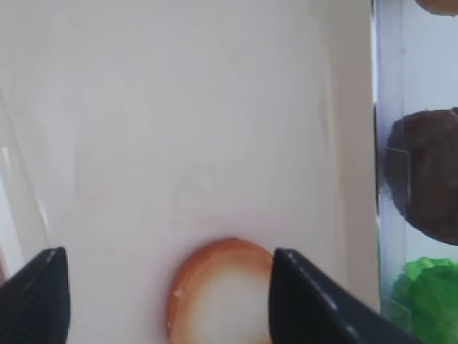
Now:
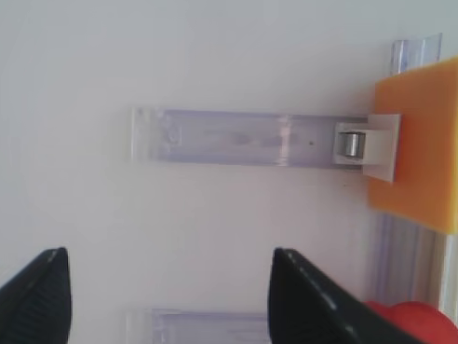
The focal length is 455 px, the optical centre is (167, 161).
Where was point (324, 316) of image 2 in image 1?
on the gripper
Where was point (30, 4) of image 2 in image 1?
out of view
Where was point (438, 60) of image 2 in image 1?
out of view
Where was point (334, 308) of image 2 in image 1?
on the gripper
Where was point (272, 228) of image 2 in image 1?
out of view
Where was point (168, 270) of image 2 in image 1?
out of view
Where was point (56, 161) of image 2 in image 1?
out of view
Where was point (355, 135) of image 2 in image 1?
out of view
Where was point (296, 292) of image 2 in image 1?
on the gripper
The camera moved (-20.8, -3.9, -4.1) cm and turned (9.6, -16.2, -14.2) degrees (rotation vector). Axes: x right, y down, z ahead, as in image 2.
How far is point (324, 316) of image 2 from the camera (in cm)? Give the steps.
Same point in image 1: it moves with the camera, so can't triangulate
Depth by eye: about 8.6 cm
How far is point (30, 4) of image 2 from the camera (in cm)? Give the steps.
Same point in image 1: out of view, so can't triangulate
Depth by eye: about 29.3 cm
